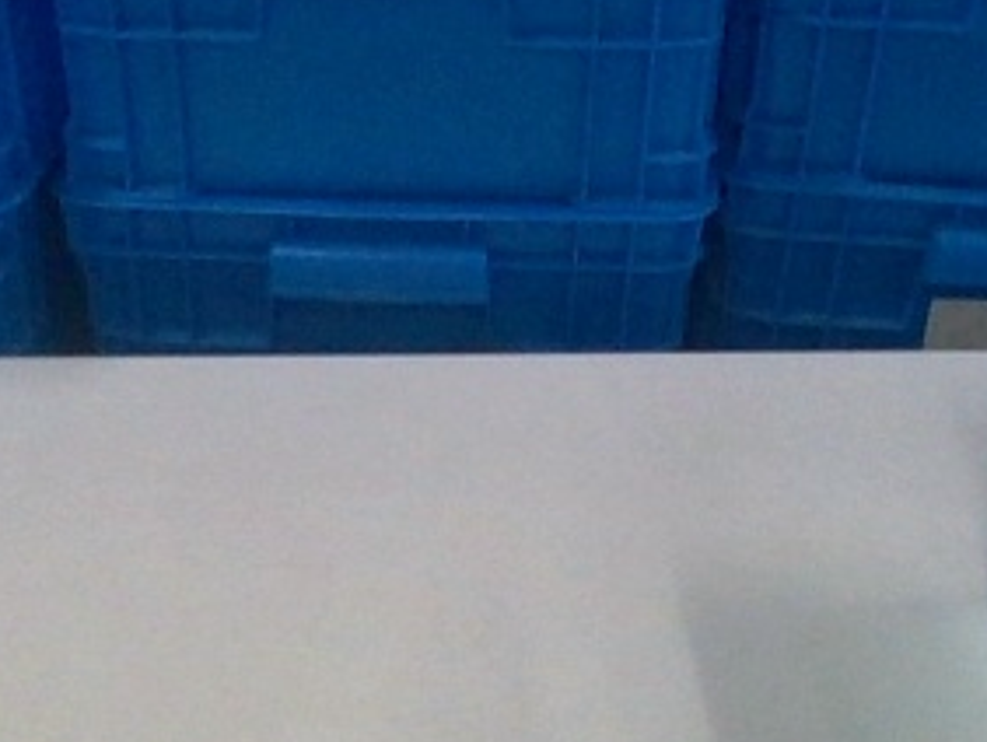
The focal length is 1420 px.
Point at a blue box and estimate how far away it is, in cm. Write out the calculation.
Location: (180, 271)
Opposite edges: (84, 270), (689, 284)
Size in the image = sqrt((689 - 84)^2 + (284 - 270)^2) = 605 px
Physical size ≈ 28.8 cm
Depth = focal length * physical size / size in the image = 1420 * 28.8 / 605 = 67.6 cm
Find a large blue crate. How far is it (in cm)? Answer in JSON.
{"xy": [474, 22], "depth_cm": 60.6}
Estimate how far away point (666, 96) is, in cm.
62.7
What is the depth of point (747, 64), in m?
0.672
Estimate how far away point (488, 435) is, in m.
0.577
